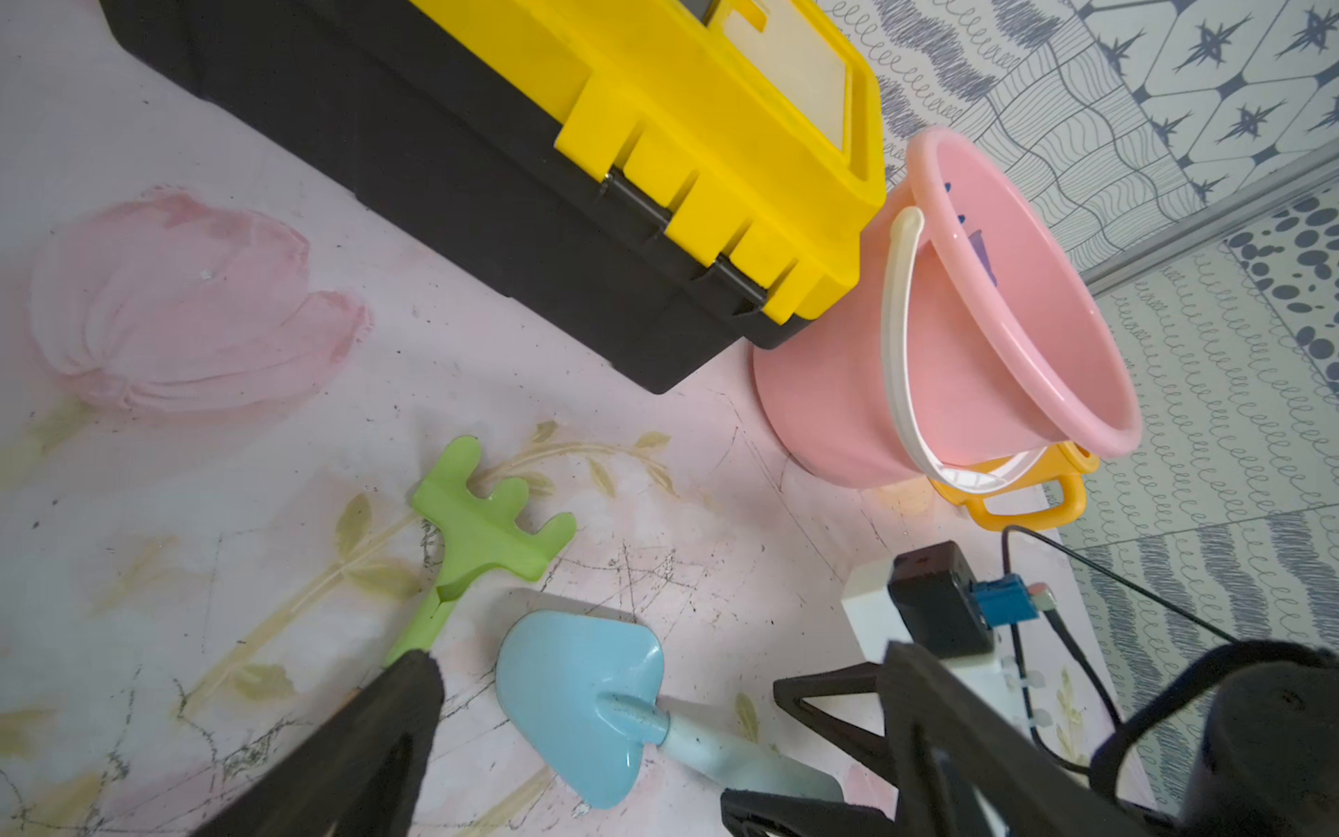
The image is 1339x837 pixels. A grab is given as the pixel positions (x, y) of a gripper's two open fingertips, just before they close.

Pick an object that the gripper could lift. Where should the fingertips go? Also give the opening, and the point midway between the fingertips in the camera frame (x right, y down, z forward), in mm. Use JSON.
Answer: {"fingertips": [[428, 445], [563, 570]], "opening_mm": 88, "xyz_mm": [-81, 47, 233]}

